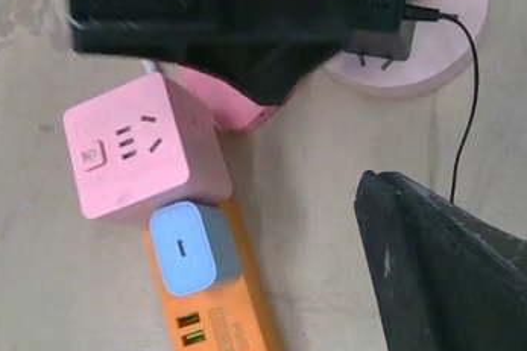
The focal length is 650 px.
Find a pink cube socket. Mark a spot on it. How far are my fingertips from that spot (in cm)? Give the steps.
Where the fingertips would meet: pixel (173, 186), depth ≈ 14.8 cm
Pink cube socket: pixel (148, 160), depth ≈ 30.9 cm
Ahead = object depth − fingertip depth = 30.9 − 14.8 = 16.1 cm
Right of the fingertips ≈ -2.1 cm
Down from the fingertips ≈ 1.4 cm
Total distance = √(ahead² + right² + down²) = √(16.1² + (-2.1)² + 1.4²) = 16.3 cm
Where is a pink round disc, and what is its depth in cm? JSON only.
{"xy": [389, 79], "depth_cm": 34.2}
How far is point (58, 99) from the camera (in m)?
0.445
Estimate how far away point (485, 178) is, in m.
0.341
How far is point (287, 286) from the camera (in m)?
0.362
